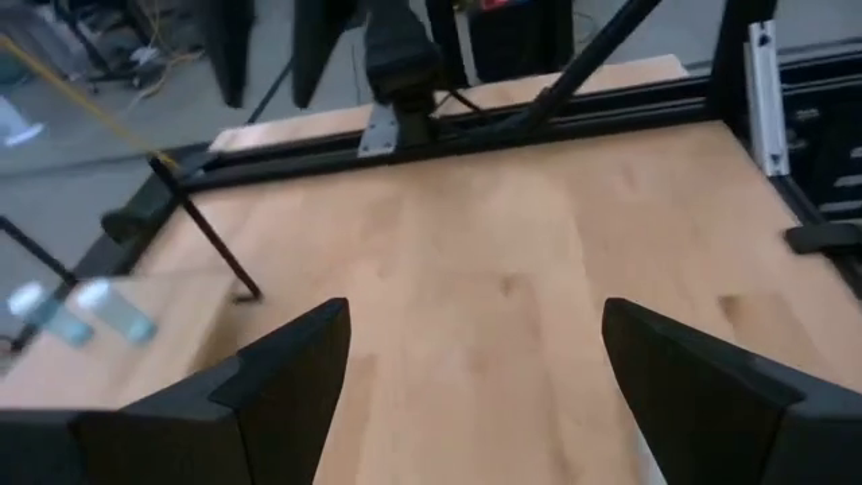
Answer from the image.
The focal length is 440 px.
In a straight line, how far is the white cap at (28, 295) from the fingertips? Round it. Answer: It's 17 inches.
